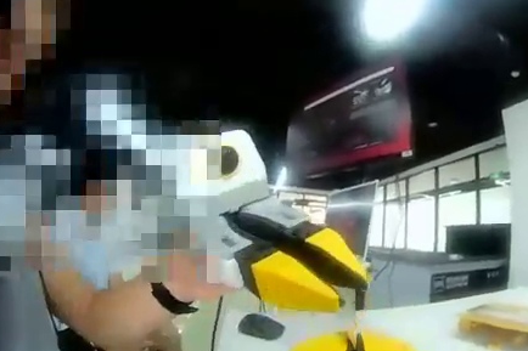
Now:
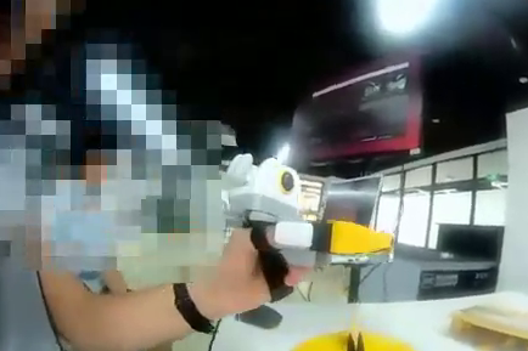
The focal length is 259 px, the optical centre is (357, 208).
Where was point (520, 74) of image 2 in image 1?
[511, 69]
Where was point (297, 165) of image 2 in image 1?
[294, 179]
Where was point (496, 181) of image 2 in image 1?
[500, 179]
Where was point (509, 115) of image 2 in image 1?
[504, 111]
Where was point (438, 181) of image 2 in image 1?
[442, 185]
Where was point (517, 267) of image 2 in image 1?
[527, 263]
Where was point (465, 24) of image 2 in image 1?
[451, 25]
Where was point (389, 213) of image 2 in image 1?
[396, 220]
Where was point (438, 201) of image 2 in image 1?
[443, 204]
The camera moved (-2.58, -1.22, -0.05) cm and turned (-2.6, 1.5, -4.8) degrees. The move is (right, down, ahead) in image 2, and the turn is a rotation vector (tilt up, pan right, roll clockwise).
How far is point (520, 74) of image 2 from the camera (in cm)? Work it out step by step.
Match in image 1: (511, 69)
Lens distortion: too large to triangulate
Depth by eye: about 208.3 cm
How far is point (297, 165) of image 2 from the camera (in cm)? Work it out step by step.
Match in image 1: (294, 179)
Lens distortion: small
Without the rotation = (294, 179) rotated by (2.6, -1.5, 4.8) degrees = (290, 161)
Disparity in x = 290 - 297 = -7 px, too small to triangulate
Depth by eye: about 103.1 cm
